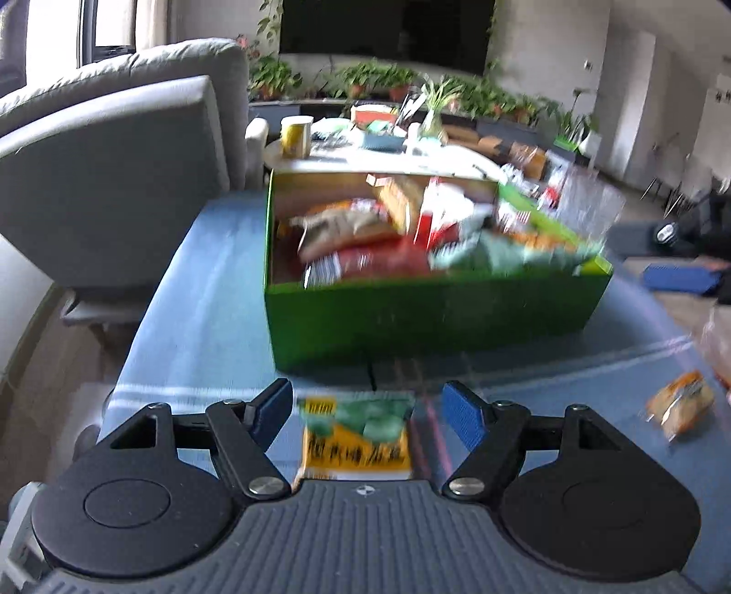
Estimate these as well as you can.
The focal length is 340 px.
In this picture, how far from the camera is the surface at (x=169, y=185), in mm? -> 457
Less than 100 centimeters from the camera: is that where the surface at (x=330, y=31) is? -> Nope
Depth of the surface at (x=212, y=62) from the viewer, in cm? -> 39.0
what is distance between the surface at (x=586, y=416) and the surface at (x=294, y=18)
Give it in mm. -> 2598
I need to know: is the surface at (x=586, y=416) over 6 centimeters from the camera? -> Yep
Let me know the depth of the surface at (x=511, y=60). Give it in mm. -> 2119
